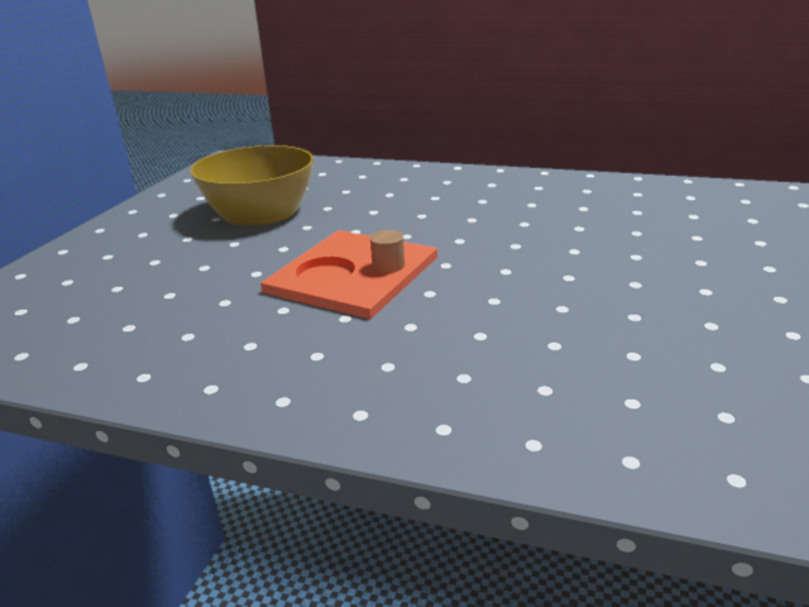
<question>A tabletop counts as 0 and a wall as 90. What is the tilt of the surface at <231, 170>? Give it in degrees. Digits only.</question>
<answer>69</answer>
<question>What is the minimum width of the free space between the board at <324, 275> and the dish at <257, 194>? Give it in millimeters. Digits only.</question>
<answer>72</answer>
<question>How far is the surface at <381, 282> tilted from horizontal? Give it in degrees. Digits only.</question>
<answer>0</answer>
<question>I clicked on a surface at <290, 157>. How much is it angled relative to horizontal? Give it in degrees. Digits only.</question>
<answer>75</answer>
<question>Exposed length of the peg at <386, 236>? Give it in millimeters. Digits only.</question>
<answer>28</answer>
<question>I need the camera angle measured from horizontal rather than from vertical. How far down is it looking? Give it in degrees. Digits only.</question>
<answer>30</answer>
